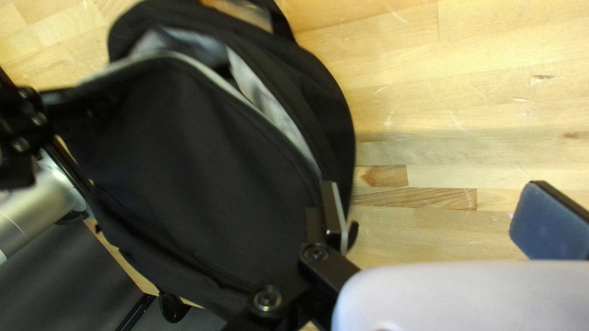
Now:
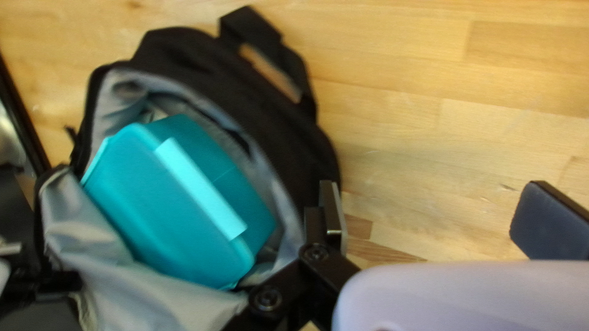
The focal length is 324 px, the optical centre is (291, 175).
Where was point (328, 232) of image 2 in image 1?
on the gripper
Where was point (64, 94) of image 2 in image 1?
hidden
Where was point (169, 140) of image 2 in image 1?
moved
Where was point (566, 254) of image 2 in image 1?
on the gripper
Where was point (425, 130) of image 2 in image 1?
[429, 45]
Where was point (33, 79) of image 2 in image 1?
hidden
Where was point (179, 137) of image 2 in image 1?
moved
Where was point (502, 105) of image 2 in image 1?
out of view
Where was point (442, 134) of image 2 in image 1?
[449, 42]
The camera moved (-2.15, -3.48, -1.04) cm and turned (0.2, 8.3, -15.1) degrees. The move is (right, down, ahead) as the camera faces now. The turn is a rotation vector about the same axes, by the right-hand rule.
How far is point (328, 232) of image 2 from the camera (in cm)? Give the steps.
In image 1: it moves with the camera, so can't triangulate
Depth ≈ 11.2 cm
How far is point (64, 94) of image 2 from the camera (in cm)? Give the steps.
In image 1: hidden, so can't triangulate
Depth ≈ 46.2 cm
